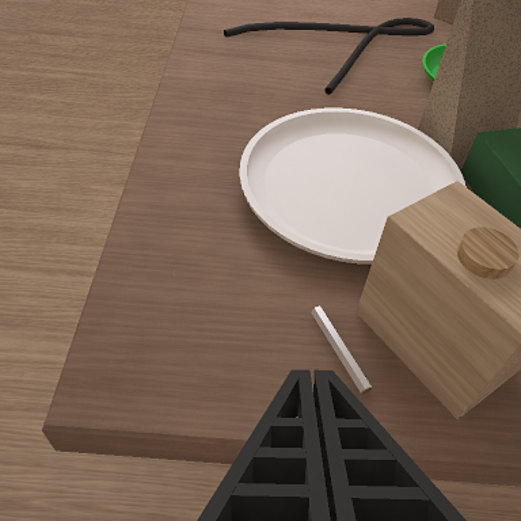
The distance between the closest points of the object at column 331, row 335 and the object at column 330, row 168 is 0.03 m.
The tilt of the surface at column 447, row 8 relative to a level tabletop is 90 deg.
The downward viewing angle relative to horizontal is 50 deg.
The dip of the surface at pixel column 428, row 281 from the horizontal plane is 90 deg.
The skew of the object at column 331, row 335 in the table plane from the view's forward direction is 28 deg.
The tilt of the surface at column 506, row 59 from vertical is 19 deg.
